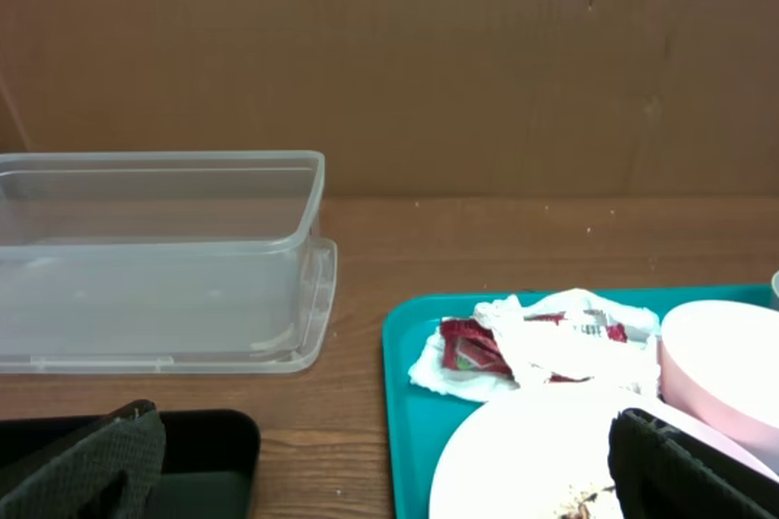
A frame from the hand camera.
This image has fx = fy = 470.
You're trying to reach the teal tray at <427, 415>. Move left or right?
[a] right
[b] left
[a]
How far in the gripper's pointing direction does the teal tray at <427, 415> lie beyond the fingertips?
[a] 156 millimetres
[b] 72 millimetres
[a]
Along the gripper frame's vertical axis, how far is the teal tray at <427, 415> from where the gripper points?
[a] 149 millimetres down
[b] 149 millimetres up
[a]
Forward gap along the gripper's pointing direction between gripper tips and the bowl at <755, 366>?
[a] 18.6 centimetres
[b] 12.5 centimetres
[a]
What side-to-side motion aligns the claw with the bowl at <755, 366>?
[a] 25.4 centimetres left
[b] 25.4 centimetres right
[b]
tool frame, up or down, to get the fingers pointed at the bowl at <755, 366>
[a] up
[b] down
[b]
